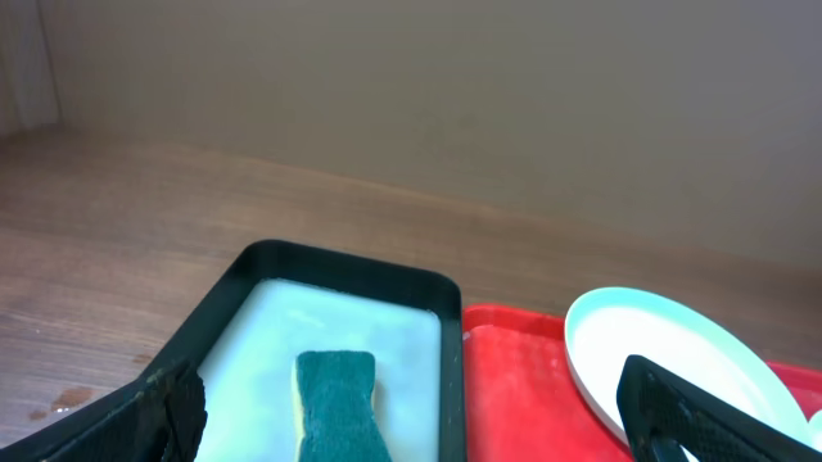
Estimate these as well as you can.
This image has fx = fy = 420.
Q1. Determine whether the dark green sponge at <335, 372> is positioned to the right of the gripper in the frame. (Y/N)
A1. N.

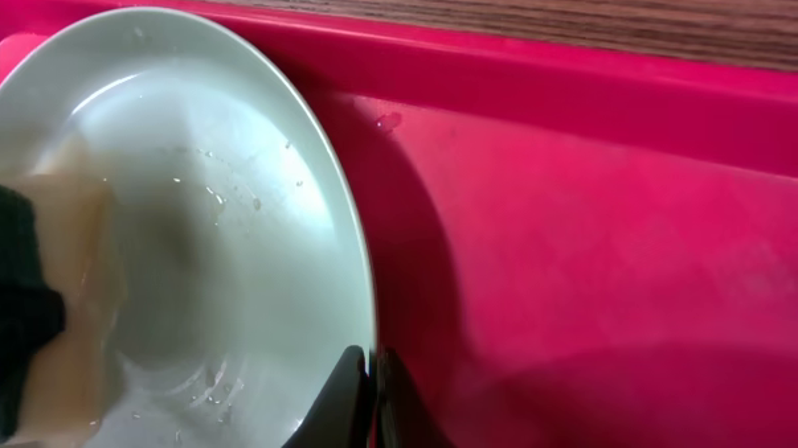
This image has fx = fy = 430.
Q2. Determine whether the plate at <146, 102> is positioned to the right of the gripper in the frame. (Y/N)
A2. N.

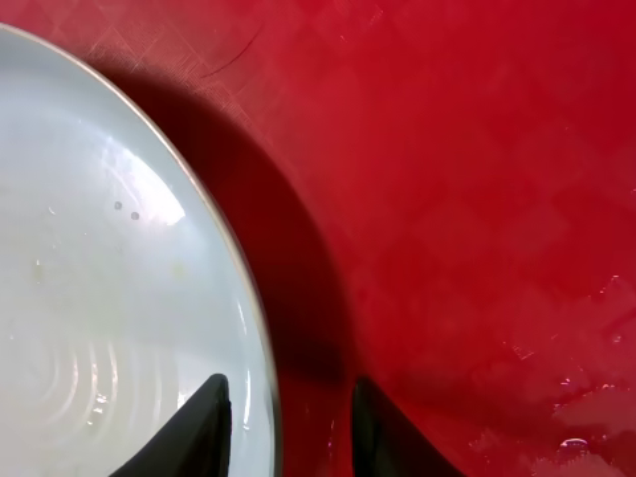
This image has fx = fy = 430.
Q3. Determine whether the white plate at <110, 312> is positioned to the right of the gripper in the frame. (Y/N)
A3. N.

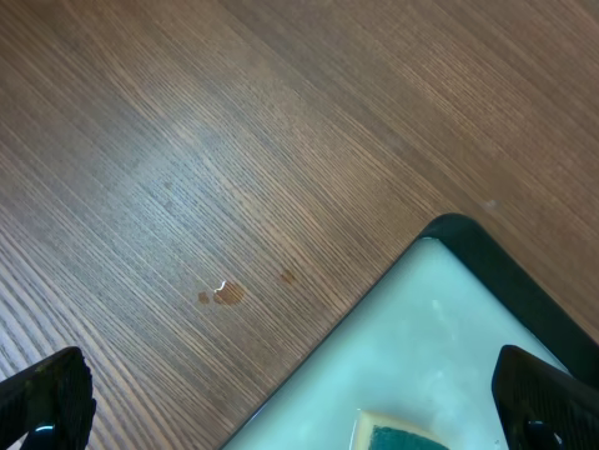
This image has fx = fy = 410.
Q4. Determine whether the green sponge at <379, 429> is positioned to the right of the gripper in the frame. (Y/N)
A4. Y.

